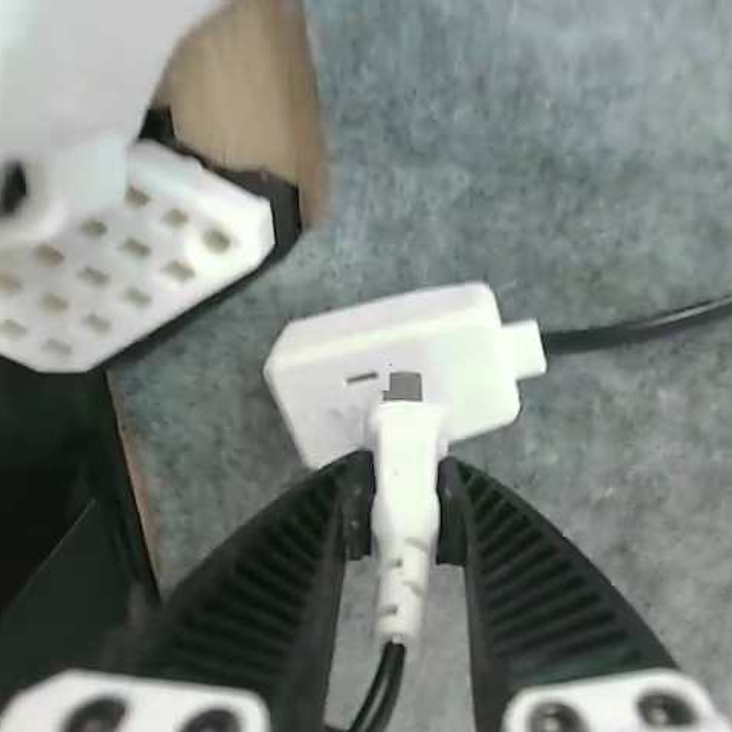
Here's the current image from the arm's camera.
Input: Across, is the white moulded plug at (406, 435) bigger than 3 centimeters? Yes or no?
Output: no
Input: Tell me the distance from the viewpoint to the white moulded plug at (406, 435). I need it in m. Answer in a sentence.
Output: From the viewpoint of this photo, the white moulded plug at (406, 435) is 0.126 meters away.
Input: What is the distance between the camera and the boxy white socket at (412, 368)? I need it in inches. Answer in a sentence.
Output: In camera coordinates, the boxy white socket at (412, 368) has a depth of 5.4 inches.
